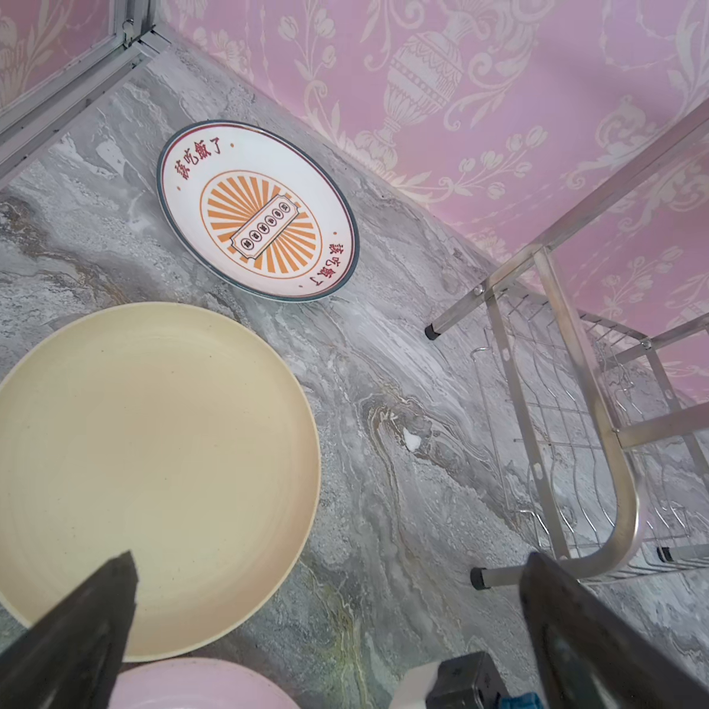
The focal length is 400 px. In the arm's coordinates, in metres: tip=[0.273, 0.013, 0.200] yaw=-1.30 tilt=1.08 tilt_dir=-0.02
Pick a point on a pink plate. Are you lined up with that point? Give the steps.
Pink plate: pixel (192, 683)
Going straight down, the gripper lands at: (179, 590)
Gap right in the picture: about 0.012 m
Gap up in the picture: about -0.040 m
Picture right, in the arm's axes = (cos(yaw), sin(yaw)) = (cos(-1.30), sin(-1.30)) = (0.267, -0.964)
Picture up, in the arm's axes = (-sin(yaw), cos(yaw)) = (0.964, 0.267)
Move = gap right * picture right + gap up * picture up = 0.012 * (0.267, -0.964) + (-0.040) * (0.964, 0.267) = (-0.035, -0.022) m
Goal = tip + move = (0.273, 0.013) + (-0.035, -0.022) = (0.238, -0.009) m
Distance to move = sqrt((-0.035)^2 + (-0.022)^2) = 0.041 m
Lined up (within 0.02 m)? 0.041 >= 0.02, so no
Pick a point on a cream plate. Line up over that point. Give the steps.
Cream plate: pixel (145, 444)
Going straight down, the gripper lands at: (179, 590)
Gap right in the picture: about -0.035 m
Gap up in the picture: about 0.078 m
Picture right, in the arm's axes = (cos(yaw), sin(yaw)) = (cos(-1.30), sin(-1.30)) = (0.267, -0.964)
Picture up, in the arm's axes = (-sin(yaw), cos(yaw)) = (0.964, 0.267)
Move = gap right * picture right + gap up * picture up = -0.035 * (0.267, -0.964) + 0.078 * (0.964, 0.267) = (0.066, 0.055) m
Goal = tip + move = (0.273, 0.013) + (0.066, 0.055) = (0.339, 0.068) m
Distance to move = sqrt(0.066^2 + 0.055^2) = 0.086 m
Lined up before moving (within 0.02 m)? 0.086 >= 0.02, so no
